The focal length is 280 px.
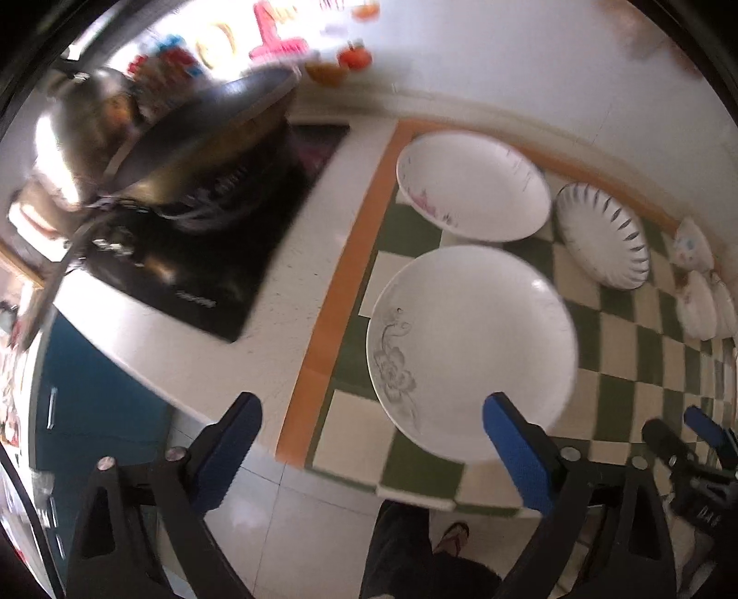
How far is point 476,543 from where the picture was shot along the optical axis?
0.835m

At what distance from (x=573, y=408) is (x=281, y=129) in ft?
1.680

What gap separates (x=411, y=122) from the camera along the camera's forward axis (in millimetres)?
446

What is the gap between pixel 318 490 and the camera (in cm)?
96.0

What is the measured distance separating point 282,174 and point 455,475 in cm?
47.6

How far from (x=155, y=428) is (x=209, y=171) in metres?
1.244

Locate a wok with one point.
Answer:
[208,129]

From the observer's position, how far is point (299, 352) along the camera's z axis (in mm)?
314

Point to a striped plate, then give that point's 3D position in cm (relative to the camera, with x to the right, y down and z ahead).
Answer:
(600, 235), at (36.3, -12.7, 33.3)

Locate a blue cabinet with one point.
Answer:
[97,405]

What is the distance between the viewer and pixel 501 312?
305 mm

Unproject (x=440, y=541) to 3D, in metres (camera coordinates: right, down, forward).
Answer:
(0.261, 0.892, 0.824)

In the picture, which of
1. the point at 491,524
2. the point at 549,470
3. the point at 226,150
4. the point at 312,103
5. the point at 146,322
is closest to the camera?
the point at 549,470

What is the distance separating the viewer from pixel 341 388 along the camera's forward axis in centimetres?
29.7

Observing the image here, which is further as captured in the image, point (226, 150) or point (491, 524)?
point (491, 524)

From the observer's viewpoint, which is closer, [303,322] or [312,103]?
[303,322]

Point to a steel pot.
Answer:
(74,129)

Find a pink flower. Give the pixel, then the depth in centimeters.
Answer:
[424,203], 36.2 centimeters

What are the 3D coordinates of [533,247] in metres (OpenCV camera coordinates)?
(0.216, -0.092, 0.333)

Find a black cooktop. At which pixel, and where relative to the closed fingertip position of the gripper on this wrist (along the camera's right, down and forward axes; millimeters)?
(194, 258), offset (-279, -122, 239)

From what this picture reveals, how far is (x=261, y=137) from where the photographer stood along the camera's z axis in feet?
0.889

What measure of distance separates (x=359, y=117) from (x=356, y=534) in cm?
134.9

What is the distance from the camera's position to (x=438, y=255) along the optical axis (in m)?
0.315
